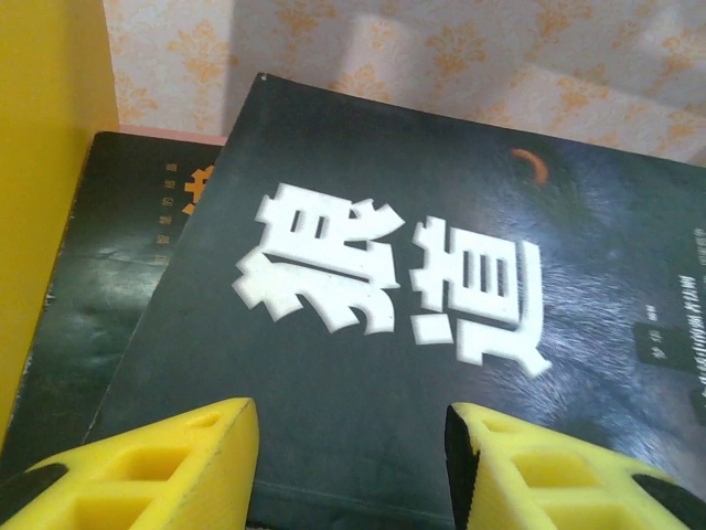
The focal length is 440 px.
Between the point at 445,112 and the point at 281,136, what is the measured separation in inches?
12.66

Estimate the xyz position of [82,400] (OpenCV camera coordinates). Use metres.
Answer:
(-0.065, 0.033, 0.105)

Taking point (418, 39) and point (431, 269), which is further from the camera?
point (418, 39)

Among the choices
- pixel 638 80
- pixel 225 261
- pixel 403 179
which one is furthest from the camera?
pixel 638 80

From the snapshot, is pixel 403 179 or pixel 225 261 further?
pixel 403 179

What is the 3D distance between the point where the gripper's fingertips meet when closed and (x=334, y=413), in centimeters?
1.7

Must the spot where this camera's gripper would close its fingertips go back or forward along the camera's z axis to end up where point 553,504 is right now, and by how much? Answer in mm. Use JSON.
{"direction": "back", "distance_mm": 37}

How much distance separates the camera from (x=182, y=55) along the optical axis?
1.235 ft

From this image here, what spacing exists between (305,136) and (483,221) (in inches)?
2.92

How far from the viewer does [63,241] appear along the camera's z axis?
128 mm

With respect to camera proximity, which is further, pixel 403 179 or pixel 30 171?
pixel 403 179

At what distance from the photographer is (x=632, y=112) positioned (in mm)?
452

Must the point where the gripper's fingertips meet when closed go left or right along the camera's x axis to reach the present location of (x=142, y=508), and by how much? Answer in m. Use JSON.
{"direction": "left", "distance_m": 0.029}

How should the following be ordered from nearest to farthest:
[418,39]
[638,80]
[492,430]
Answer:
[492,430] < [418,39] < [638,80]

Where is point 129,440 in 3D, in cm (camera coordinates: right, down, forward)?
(-3.7, 3.0, 7.4)

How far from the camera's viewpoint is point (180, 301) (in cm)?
11.9

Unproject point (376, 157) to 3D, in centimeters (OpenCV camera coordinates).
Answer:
(1.1, -4.2, 16.7)

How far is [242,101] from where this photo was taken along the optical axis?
414 mm

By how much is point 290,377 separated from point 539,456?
0.204ft

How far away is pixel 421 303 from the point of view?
5.43 inches

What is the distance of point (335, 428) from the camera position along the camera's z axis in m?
0.11

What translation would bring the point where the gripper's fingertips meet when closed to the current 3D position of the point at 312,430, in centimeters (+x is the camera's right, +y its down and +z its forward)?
(-1.0, 0.6, 1.3)

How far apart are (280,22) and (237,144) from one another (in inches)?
10.24

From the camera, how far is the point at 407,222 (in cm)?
15.4

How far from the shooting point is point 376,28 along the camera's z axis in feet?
1.21

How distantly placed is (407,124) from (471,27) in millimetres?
256

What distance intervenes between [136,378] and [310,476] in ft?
0.16
